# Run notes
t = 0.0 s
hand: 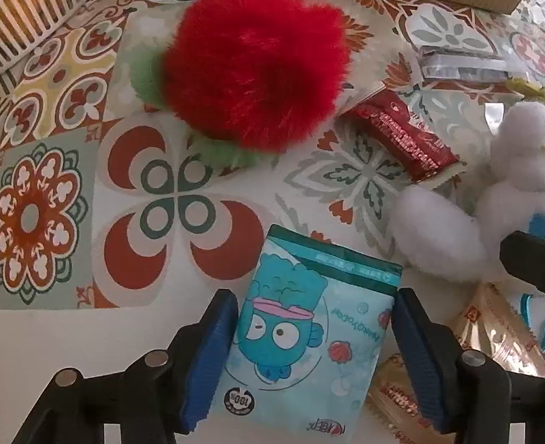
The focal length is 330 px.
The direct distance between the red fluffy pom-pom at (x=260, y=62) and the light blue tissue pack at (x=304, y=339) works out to 9.5cm.
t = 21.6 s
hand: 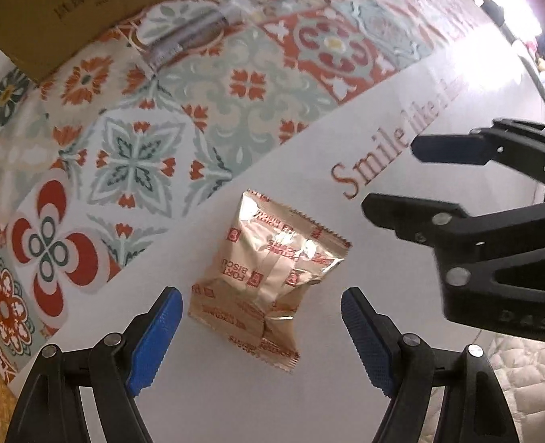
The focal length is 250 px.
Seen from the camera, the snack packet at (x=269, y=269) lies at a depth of 11.2cm.
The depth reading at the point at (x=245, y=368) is 13.6cm.
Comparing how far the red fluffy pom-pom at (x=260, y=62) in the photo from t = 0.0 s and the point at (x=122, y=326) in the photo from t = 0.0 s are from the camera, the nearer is the red fluffy pom-pom at (x=260, y=62) in the photo from t = 0.0 s.
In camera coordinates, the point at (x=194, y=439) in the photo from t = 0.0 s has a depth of 11.9cm.
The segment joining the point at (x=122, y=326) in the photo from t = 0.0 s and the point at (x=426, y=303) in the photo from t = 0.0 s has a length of 13.9cm.
